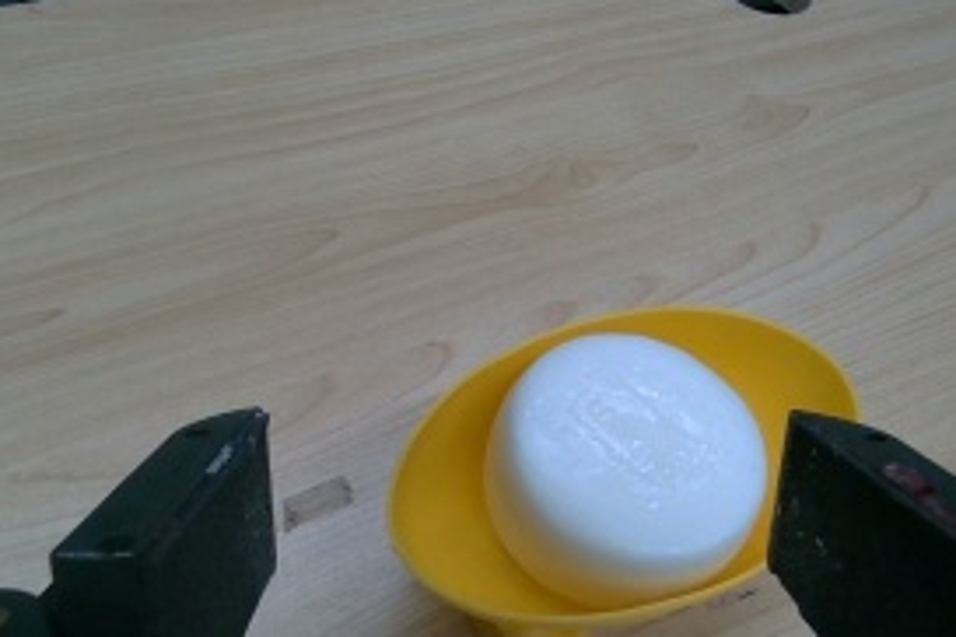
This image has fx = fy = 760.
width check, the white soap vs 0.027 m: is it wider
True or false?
true

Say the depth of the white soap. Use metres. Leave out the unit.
0.168

